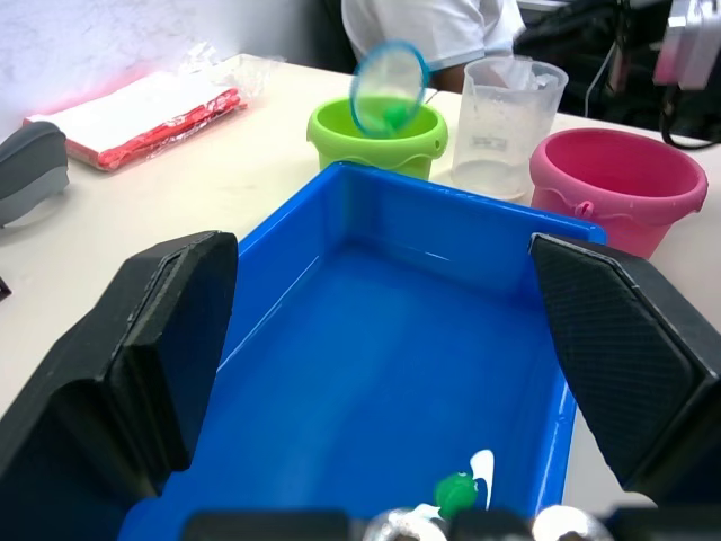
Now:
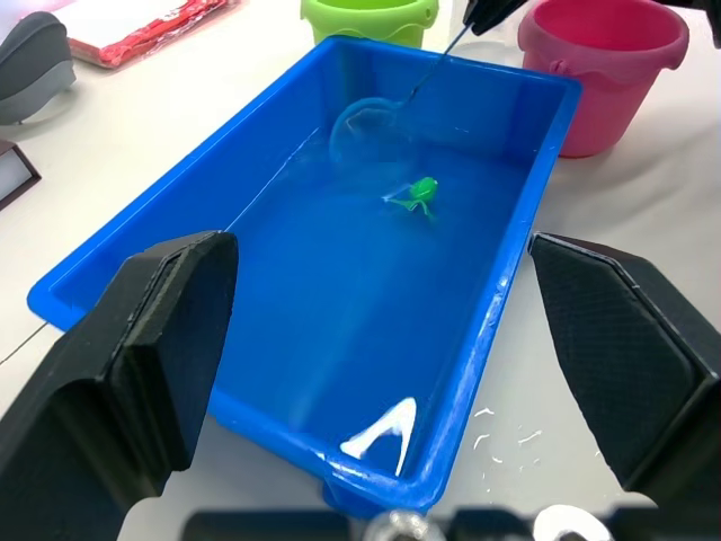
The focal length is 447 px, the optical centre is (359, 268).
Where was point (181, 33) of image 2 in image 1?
[185, 138]
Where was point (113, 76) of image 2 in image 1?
[109, 179]
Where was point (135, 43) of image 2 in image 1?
[136, 147]
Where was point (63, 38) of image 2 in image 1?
[61, 145]
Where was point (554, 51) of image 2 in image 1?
[572, 192]
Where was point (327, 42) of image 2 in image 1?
[332, 168]
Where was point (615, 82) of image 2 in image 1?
[638, 227]
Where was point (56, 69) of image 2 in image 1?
[49, 174]
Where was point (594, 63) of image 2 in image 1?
[615, 207]
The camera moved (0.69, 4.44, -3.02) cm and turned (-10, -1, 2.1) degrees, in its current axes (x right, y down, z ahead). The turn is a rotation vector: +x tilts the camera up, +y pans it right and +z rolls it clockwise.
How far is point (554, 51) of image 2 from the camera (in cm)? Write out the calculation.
Match in image 1: (572, 192)
Lens distortion: small
With the camera's turn undone = (572, 192) rotated by (10, 1, -2.1) degrees = (588, 99)
Disparity in y = 99 - 51 = 48 px
Pixels from centre = 99 - 268 = -169 px
Depth = (focal length * move down - pixels from centre * move ahead) / disparity = (447 * 4.44 - (-169) * (-3.02)) / 48 = (1984.68 - 510.38) / 48 = 1474.3 / 48 = 30.7 cm
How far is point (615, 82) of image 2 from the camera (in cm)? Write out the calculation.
Match in image 1: (638, 227)
Lens distortion: small
With the camera's turn undone = (638, 227) rotated by (10, 1, -2.1) degrees = (656, 134)
Disparity in y = 134 - 82 = 52 px
Pixels from centre = 134 - 268 = -134 px
Depth = (focal length * move down - pixels from centre * move ahead) / disparity = (447 * 4.44 - (-134) * (-3.02)) / 52 = (1984.68 - 404.68) / 52 = 1580 / 52 = 30.4 cm
